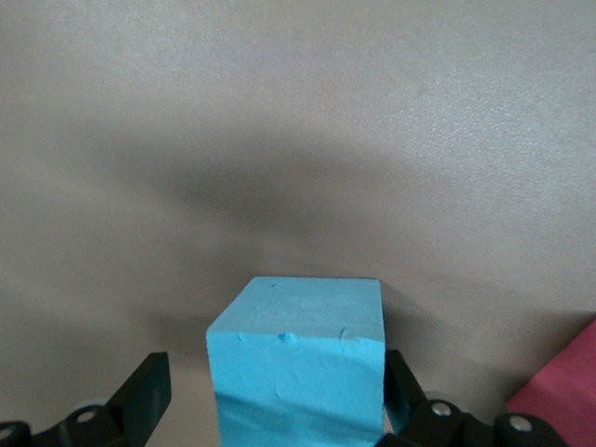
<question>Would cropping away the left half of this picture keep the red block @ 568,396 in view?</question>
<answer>yes</answer>
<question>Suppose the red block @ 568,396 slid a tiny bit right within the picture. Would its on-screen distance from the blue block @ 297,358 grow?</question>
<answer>yes</answer>
